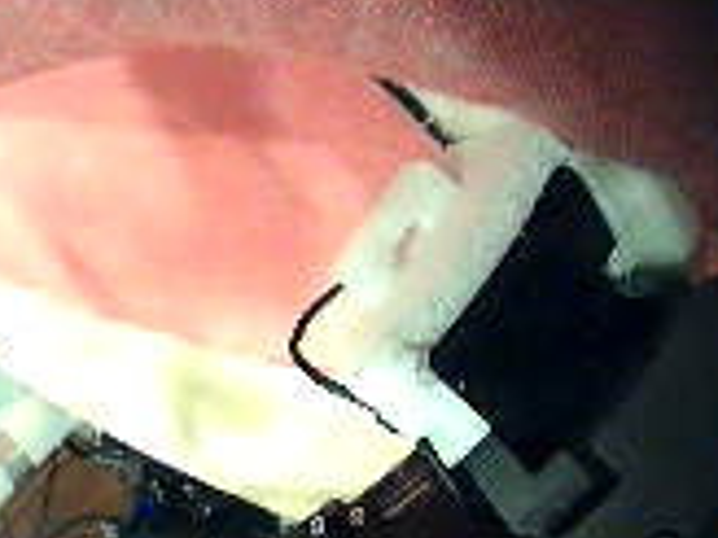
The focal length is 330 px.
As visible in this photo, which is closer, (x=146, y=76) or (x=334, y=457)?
(x=146, y=76)

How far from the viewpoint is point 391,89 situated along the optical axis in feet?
0.465

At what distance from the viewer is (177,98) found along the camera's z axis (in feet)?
0.386

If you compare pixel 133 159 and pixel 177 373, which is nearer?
pixel 133 159

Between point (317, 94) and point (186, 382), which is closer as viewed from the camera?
point (317, 94)

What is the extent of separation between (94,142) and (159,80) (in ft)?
0.158

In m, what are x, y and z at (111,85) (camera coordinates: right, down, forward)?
(-0.098, -0.089, 0.110)

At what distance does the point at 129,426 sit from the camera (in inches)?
10.54

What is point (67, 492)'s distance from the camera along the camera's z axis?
3.066 feet

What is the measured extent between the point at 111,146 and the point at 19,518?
6.359 feet

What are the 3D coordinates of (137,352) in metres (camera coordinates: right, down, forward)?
(-0.175, 0.066, 0.219)

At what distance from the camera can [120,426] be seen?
27.2 cm

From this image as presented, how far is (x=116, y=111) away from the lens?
4.56 inches

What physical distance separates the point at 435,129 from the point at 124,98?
5.34 inches

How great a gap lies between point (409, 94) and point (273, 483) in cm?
32.2

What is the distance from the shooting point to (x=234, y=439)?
25.0 cm

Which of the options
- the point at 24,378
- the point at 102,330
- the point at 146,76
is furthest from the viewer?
the point at 24,378

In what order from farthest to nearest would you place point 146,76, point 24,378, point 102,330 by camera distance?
point 24,378
point 102,330
point 146,76

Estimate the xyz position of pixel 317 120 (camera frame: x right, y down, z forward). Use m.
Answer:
(-0.013, -0.058, 0.126)

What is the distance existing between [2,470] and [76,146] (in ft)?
1.376

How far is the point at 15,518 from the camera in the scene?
66.2 cm

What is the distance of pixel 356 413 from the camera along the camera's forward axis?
222mm

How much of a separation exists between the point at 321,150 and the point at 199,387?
0.202m
